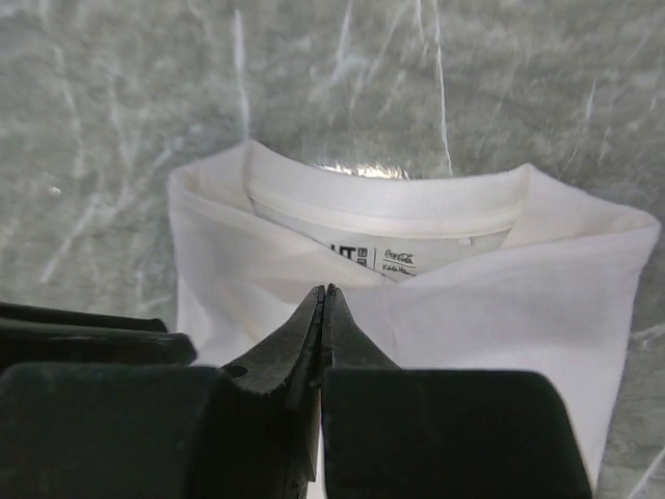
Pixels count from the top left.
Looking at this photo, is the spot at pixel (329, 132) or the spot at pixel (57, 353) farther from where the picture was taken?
The spot at pixel (329, 132)

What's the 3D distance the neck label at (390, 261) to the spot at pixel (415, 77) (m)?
0.094 m

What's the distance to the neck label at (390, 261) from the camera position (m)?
0.216 m

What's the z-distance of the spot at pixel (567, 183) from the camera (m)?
0.190 m

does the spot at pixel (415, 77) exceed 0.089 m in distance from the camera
Yes

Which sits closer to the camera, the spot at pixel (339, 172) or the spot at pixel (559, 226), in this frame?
The spot at pixel (559, 226)

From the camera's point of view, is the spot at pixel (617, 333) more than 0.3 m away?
No

